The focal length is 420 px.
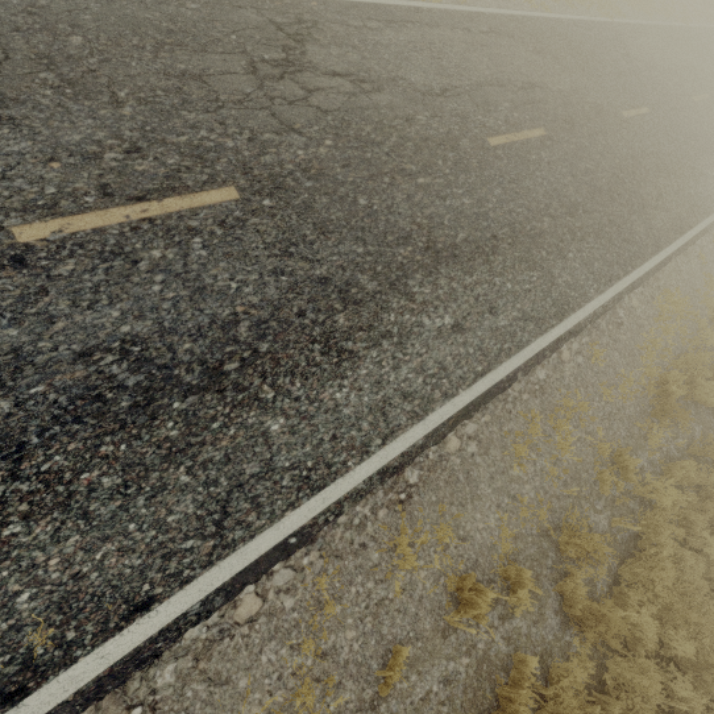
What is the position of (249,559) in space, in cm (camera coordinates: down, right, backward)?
(188, -99, -400)

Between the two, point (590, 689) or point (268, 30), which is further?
point (268, 30)

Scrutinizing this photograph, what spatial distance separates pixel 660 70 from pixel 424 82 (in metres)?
11.6

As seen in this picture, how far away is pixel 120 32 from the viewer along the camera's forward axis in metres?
5.43

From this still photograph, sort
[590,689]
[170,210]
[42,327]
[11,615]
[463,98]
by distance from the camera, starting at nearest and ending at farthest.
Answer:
[11,615] → [42,327] → [170,210] → [590,689] → [463,98]

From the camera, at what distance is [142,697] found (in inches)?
138

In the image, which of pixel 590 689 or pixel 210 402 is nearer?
pixel 210 402

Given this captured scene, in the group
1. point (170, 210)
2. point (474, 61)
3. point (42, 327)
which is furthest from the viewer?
point (474, 61)

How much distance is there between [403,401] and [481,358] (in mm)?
1519

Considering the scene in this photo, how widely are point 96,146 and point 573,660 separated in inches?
308

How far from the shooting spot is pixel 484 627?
15.7 ft

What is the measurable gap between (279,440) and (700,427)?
8212 millimetres

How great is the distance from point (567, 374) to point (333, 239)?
4415mm

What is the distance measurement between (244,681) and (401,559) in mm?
1839

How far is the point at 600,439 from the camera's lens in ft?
21.7

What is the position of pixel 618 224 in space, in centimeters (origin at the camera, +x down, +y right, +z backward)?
(-288, 569, -884)

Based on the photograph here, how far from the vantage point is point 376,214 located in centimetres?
600

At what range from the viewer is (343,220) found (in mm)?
5718

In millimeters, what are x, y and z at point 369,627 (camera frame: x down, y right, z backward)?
(2762, 138, -4331)

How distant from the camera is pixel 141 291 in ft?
14.3

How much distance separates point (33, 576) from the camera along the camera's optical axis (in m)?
3.36

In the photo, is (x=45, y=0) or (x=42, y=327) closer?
(x=42, y=327)

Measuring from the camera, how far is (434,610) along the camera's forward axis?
464cm
